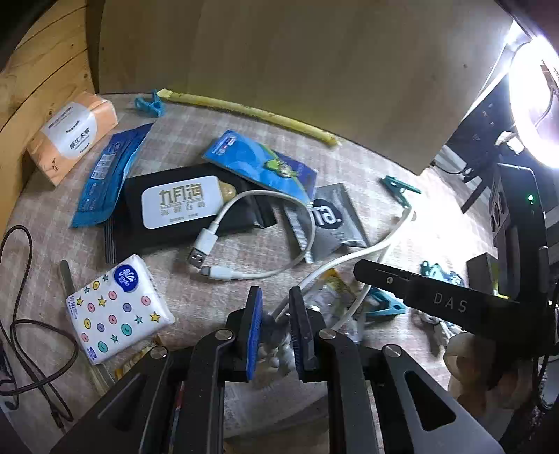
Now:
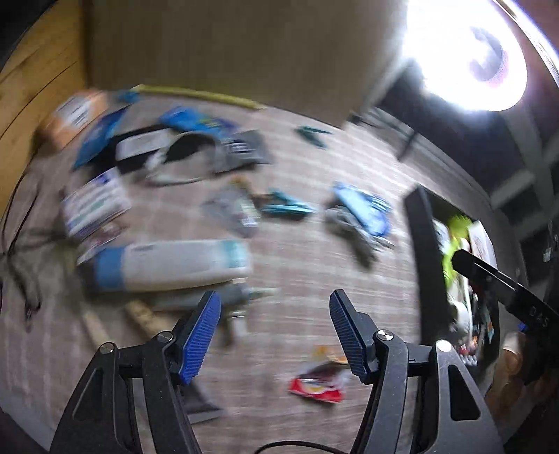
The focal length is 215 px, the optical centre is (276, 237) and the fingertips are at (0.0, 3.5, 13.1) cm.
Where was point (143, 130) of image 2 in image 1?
[179, 171]
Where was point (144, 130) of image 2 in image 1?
[181, 173]
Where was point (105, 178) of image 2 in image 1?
[132, 273]
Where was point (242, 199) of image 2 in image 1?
[342, 306]
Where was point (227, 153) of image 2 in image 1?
[312, 228]
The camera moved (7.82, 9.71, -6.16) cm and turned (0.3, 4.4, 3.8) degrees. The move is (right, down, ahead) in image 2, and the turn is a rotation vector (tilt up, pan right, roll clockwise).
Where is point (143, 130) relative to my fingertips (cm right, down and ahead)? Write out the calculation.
Match in image 1: (179, 171)
Lens distortion: too large to triangulate
Depth by eye ≈ 22.1 cm
Right of the camera ≈ -17.9 cm
Down from the camera ≈ -14.4 cm
From the fingertips = (right, down, depth) − fingertips = (-17.9, -14.4, 22.1) − (0.0, 3.5, 13.1) = (-17.9, -17.9, 9.0) cm
Between the fingers? no
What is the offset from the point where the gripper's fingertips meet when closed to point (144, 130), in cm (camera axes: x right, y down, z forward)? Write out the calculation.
Match in image 1: (181, 173)
Lens distortion: too large to triangulate
Depth by eye ≈ 22.2 cm
Right of the camera ≈ -17.8 cm
Down from the camera ≈ -14.3 cm
From the fingertips = (right, down, depth) − fingertips = (-17.8, -14.3, 22.2) − (0.0, 3.5, 13.1) = (-17.8, -17.8, 9.1) cm
Between the fingers? no
